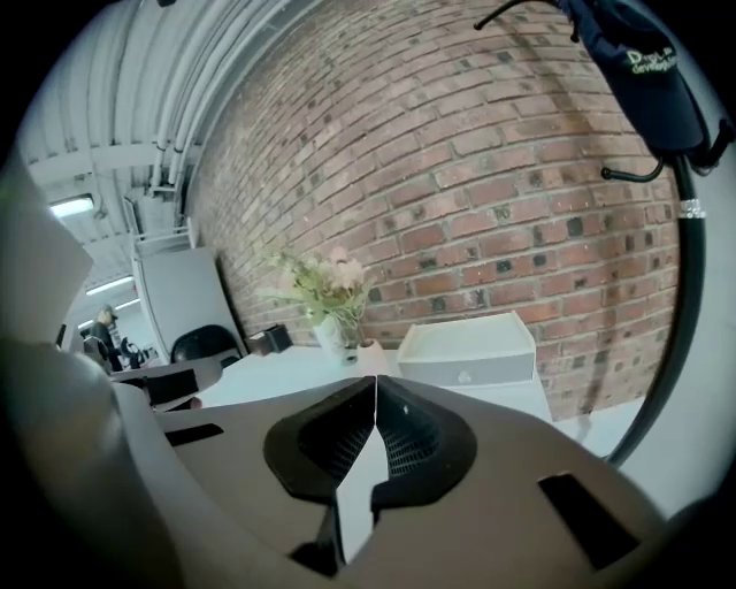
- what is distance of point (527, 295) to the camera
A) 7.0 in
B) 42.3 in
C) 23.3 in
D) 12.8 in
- D)
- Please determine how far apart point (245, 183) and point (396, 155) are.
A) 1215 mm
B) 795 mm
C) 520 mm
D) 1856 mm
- B)
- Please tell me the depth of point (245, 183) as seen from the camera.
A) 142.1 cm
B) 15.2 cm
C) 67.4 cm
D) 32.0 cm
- C)
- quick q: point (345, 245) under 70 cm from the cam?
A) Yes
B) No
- A)
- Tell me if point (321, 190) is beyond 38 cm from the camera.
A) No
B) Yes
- B)
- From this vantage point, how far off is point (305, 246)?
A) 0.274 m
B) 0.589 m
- B)
